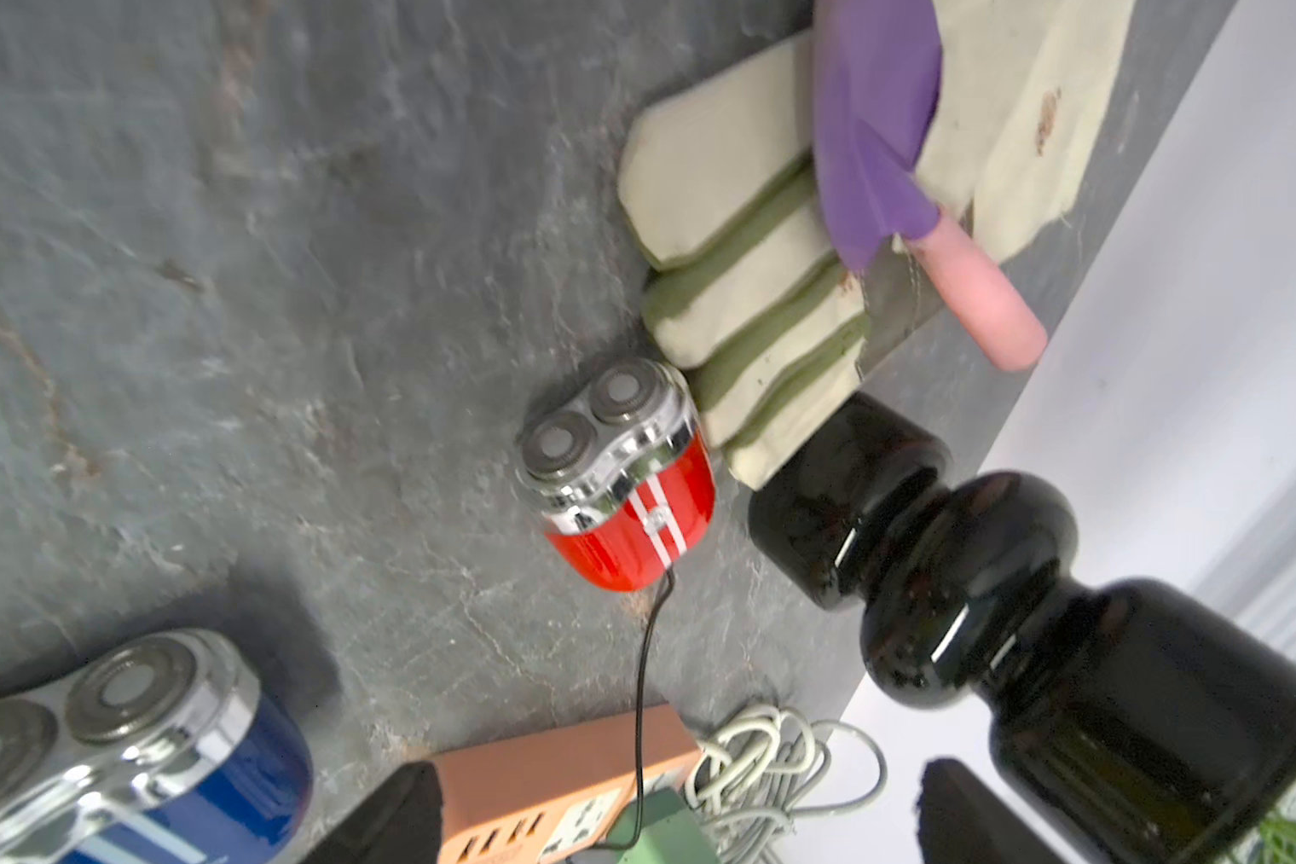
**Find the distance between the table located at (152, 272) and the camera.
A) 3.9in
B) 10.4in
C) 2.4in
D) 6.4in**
A

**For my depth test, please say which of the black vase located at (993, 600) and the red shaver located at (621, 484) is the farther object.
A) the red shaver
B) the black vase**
B

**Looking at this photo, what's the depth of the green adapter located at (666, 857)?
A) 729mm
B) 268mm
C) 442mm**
B

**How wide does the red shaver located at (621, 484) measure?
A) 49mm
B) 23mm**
A

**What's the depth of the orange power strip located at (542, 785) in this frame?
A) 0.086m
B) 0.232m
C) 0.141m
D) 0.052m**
B

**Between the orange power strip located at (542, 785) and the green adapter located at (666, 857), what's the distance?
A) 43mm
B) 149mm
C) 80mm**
C

